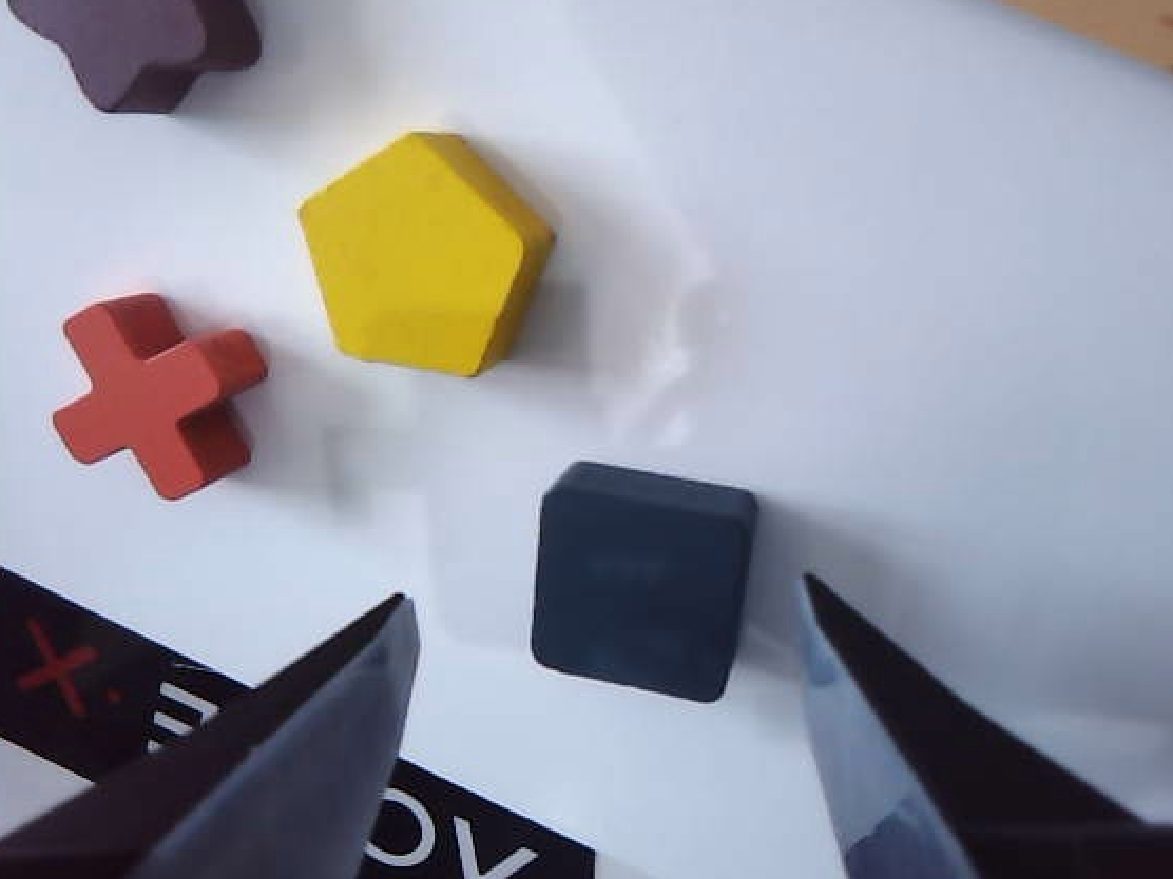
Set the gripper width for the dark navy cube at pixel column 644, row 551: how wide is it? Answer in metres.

0.031

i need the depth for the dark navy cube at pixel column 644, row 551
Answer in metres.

0.143

